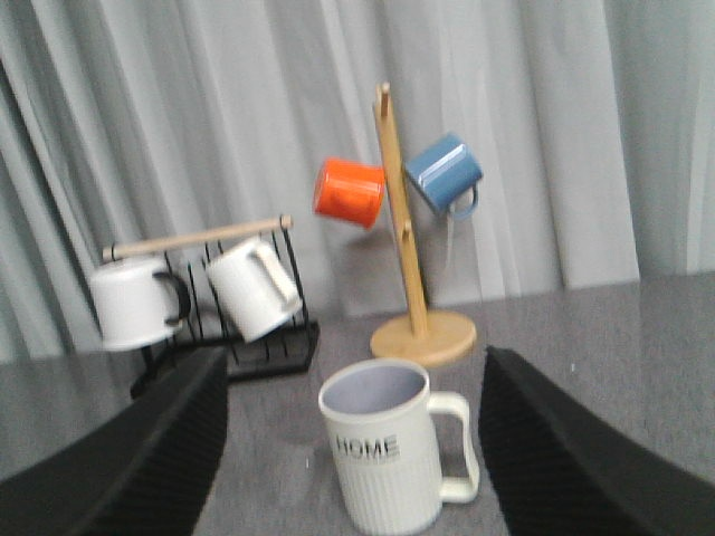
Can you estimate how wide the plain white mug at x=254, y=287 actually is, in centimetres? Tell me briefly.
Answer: That'd be about 8.5 cm.
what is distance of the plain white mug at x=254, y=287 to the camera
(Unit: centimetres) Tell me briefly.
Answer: Depth: 64.6 cm.
